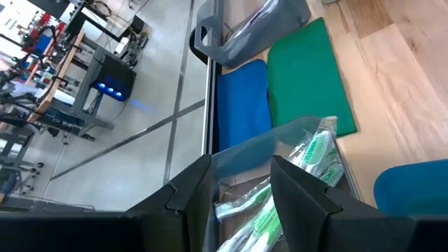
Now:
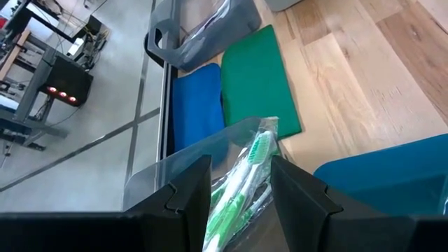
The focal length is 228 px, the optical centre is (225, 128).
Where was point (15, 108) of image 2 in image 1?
[72, 102]
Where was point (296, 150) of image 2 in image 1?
[351, 152]
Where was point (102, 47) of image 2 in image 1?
[145, 45]
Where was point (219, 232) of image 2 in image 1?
[269, 229]
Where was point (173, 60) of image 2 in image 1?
[218, 57]
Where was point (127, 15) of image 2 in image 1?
[168, 13]
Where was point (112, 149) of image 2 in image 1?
[153, 141]
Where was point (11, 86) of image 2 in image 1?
[69, 83]
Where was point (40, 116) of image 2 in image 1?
[92, 110]
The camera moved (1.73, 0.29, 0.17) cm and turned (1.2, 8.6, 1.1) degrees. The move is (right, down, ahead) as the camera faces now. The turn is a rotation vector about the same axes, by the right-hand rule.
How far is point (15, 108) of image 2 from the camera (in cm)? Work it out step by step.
Match in image 1: (72, 102)
Lens distortion: small
With the camera's turn undone = (72, 102) rotated by (-1.2, -8.6, -1.1) degrees = (16, 108)
Disparity in x = 16 - 15 = 1 px, too small to triangulate
Depth ≈ 278.5 cm
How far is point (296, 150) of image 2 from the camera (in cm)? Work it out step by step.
Match in image 1: (351, 152)
Lens distortion: small
With the camera's turn undone = (351, 152) rotated by (-1.2, -8.6, -1.1) degrees = (310, 153)
Disparity in x = 310 - 296 = 14 px
Pixels from centre = 310 - 225 = 85 px
Depth = (focal length * move right - pixels from centre * move ahead) / disparity = (228 * 1.73 - 85 * 0.17) / 14 = (394.44 - 14.45) / 14 = 379.99 / 14 = 27.1 cm
